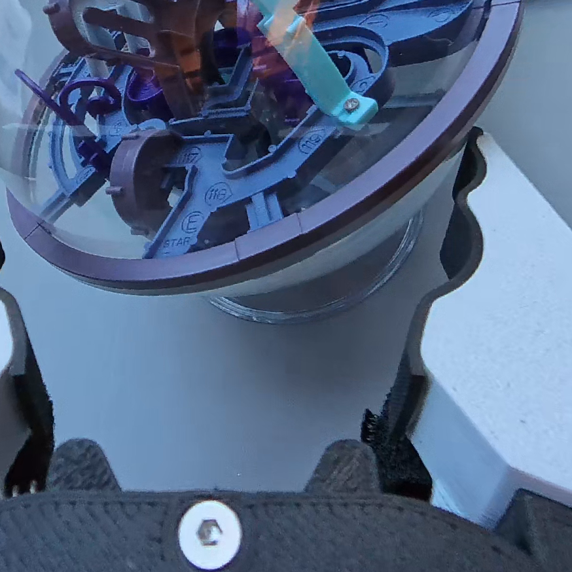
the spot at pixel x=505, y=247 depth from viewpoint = 9cm
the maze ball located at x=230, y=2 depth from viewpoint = 11cm
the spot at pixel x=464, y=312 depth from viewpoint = 8cm
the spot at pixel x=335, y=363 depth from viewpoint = 20cm
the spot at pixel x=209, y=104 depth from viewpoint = 11cm
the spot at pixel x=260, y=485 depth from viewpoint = 19cm
